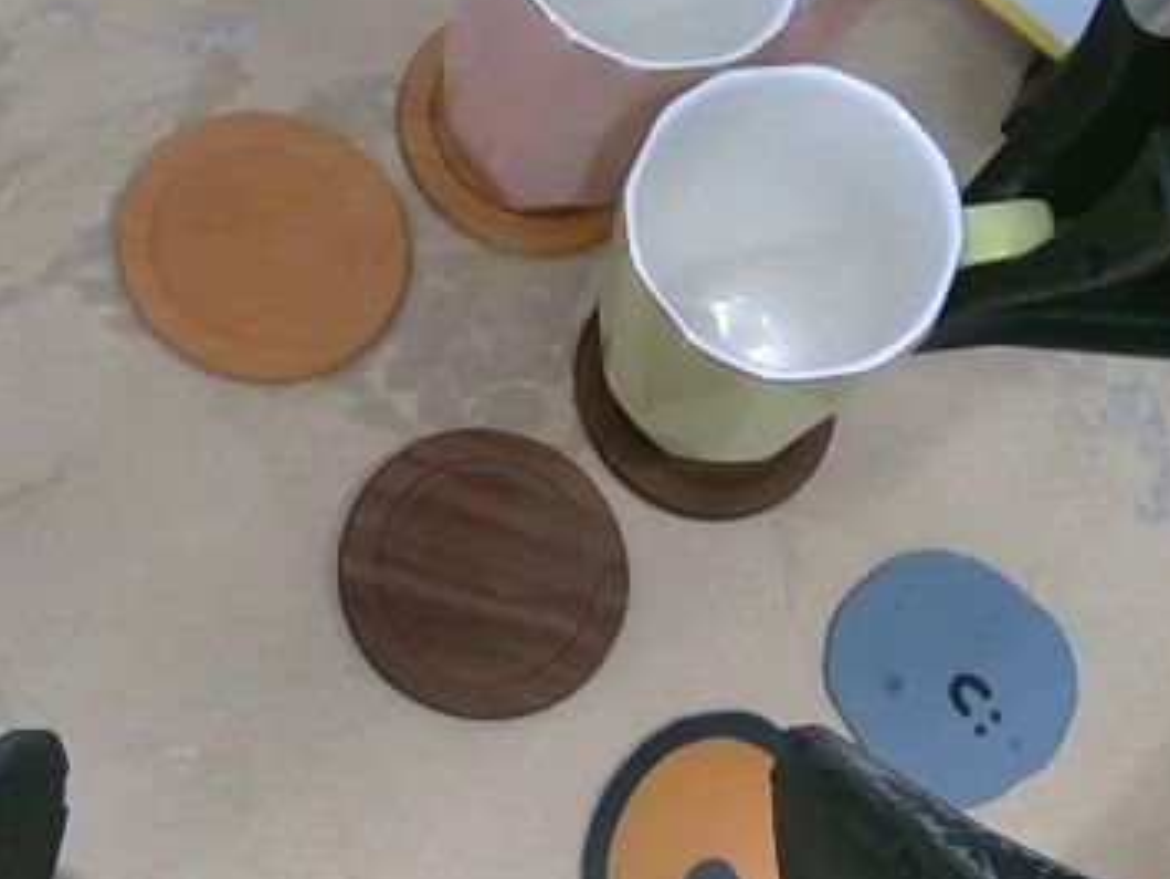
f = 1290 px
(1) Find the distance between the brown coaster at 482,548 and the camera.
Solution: about 39.7 cm
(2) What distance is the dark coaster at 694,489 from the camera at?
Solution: about 41.6 cm
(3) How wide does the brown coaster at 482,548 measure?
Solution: about 9.0 cm
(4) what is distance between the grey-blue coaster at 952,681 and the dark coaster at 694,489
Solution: about 10.8 cm
